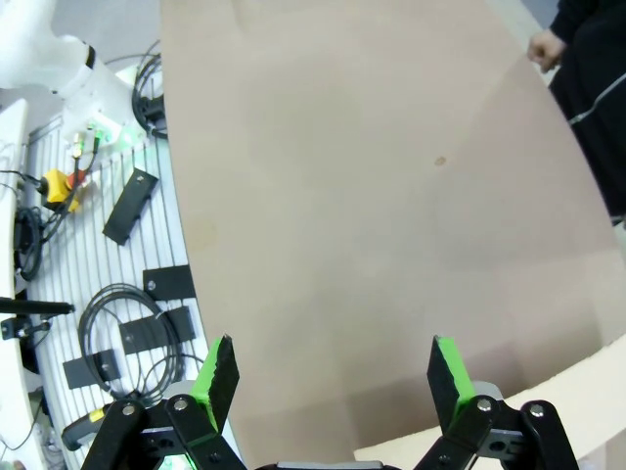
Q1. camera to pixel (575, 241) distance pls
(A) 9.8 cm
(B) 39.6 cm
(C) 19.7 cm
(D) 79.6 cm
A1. B

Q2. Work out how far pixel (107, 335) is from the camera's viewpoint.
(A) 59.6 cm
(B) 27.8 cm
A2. A

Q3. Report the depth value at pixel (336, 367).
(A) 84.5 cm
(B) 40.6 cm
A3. B

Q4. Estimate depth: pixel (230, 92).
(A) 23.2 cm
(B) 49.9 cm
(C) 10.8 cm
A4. B

